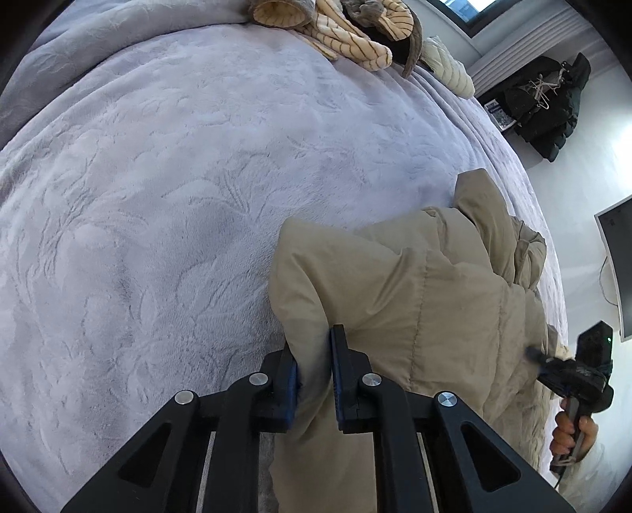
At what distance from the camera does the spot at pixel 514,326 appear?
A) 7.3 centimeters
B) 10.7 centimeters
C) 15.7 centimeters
C

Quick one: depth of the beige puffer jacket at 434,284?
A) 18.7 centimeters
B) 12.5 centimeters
B

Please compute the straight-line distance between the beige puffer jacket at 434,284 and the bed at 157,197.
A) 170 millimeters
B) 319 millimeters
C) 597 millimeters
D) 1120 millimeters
A

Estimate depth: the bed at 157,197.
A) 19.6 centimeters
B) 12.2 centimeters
B

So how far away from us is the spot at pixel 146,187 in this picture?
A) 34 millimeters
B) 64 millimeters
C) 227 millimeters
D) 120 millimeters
D

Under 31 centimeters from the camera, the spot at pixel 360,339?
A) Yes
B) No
A

